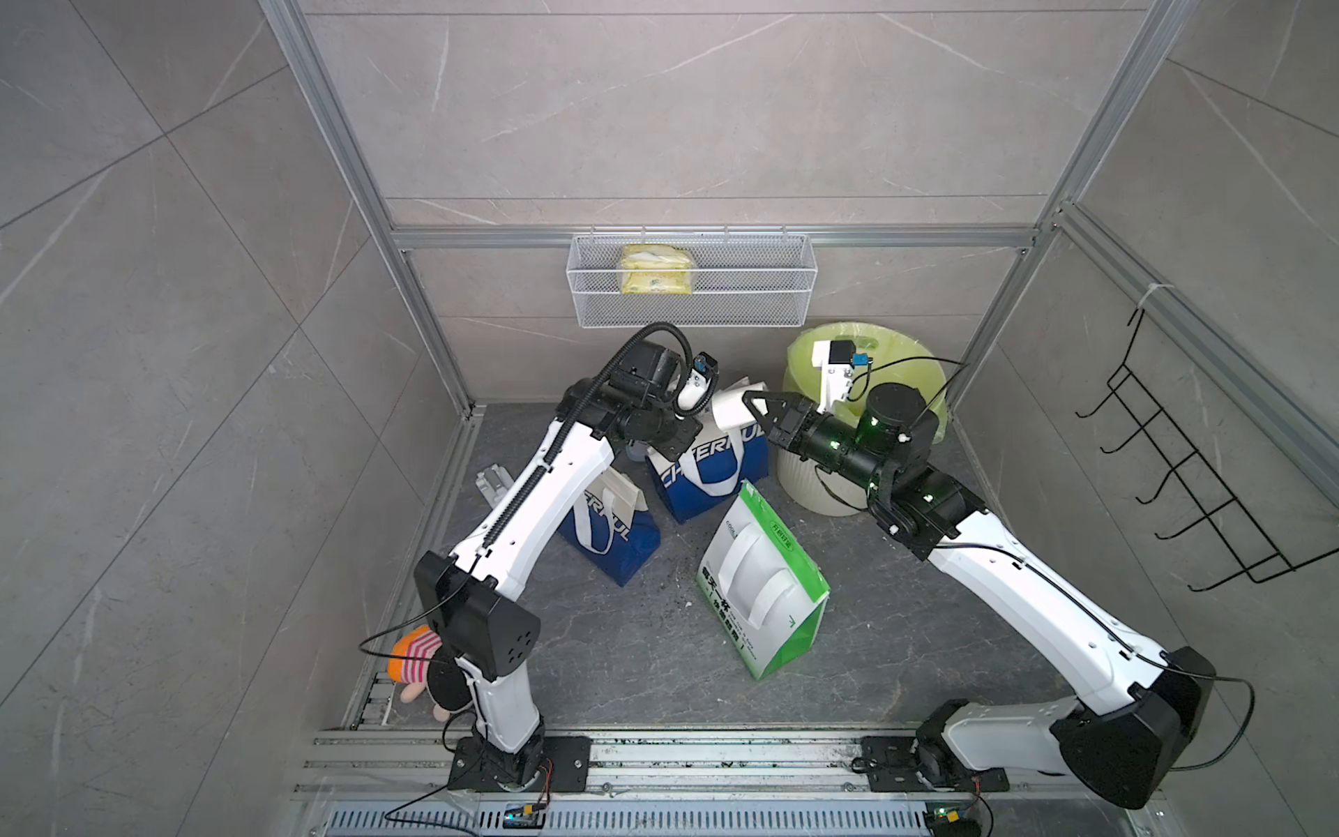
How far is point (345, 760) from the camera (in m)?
0.768
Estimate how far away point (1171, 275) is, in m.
0.720
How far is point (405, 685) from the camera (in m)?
0.788
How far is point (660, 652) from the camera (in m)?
0.861
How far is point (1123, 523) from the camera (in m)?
0.801
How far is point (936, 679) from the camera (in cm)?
83.4
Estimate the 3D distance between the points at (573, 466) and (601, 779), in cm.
52.6
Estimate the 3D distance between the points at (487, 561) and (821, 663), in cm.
62.1
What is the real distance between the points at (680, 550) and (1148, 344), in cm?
81.1
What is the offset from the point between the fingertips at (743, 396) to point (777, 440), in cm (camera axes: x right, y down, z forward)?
3.0, 5.8, -7.7
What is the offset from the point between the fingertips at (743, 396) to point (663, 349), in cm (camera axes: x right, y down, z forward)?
-10.1, -4.9, -6.0
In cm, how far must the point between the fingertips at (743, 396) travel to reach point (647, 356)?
14.7
